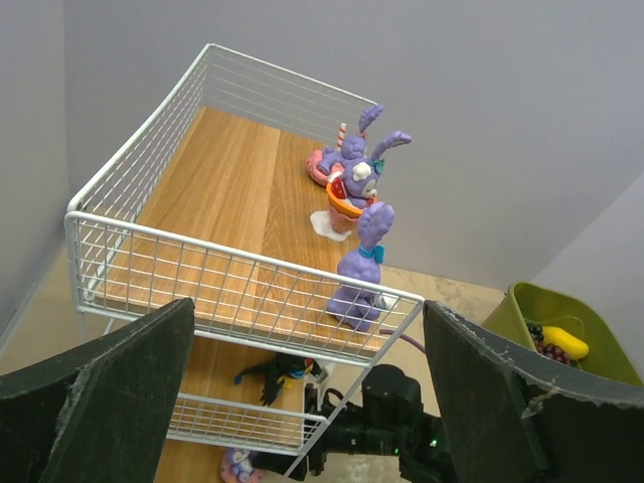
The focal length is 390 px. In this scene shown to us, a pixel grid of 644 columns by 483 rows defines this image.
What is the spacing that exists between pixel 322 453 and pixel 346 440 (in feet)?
0.116

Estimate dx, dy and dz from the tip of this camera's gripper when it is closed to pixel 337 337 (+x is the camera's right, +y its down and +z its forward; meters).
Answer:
(0.014, 0.040, 0.123)

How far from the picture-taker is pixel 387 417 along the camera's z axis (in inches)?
18.60

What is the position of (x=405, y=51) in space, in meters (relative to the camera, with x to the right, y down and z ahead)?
(0.132, -0.333, 0.672)

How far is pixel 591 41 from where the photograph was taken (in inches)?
27.09

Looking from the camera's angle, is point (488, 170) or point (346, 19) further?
point (488, 170)

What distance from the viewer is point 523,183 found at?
89.6 cm

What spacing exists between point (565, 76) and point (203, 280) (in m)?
0.781

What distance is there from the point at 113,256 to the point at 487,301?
3.420 feet

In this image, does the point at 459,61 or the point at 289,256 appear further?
the point at 459,61

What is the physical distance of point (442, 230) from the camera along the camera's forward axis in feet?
3.202

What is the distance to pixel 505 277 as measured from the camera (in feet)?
3.696

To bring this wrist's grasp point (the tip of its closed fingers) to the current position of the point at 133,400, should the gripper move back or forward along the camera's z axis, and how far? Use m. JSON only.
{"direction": "back", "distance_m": 0.048}

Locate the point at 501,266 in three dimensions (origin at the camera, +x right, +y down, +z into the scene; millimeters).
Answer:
(484, 60, 1092)

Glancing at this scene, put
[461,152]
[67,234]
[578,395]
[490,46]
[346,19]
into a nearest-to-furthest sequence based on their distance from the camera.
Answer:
[578,395]
[67,234]
[346,19]
[490,46]
[461,152]

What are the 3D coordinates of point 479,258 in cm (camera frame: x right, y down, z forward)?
(40.9, 3.6, 105.9)

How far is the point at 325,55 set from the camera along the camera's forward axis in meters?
0.665

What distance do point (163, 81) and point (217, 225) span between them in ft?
1.610

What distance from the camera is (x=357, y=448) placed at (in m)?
0.501

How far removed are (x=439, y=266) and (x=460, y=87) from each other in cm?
49.2

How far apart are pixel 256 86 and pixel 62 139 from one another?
365 millimetres

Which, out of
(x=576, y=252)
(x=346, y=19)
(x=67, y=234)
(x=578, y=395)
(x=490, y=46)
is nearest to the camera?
(x=578, y=395)

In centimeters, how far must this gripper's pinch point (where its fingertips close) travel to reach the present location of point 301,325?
12.5

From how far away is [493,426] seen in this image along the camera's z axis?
8.7 cm

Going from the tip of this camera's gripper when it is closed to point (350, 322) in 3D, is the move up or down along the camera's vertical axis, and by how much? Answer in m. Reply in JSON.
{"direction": "down", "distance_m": 0.030}

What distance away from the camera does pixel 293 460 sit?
1.671 ft

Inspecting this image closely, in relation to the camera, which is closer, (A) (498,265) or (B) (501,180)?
(B) (501,180)
